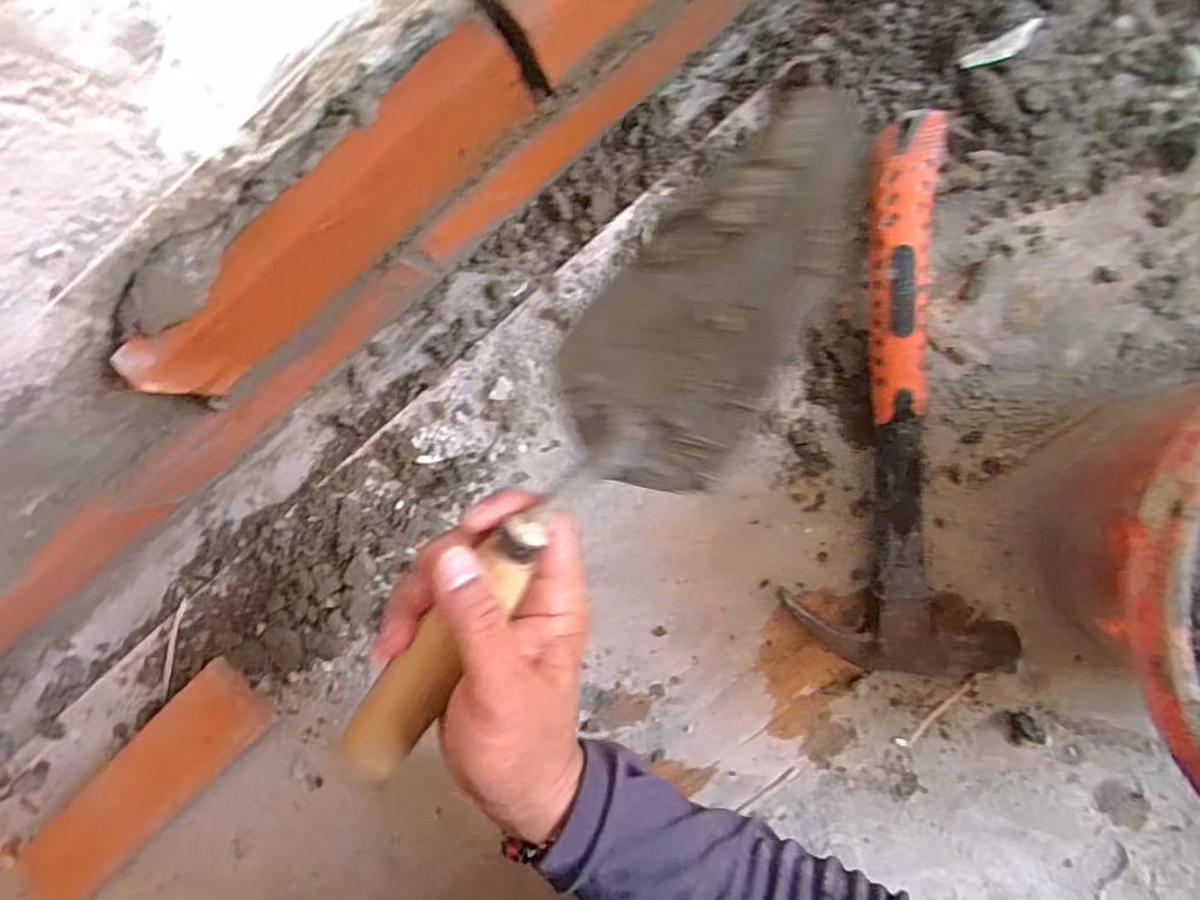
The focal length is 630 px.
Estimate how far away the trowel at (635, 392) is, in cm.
25.3
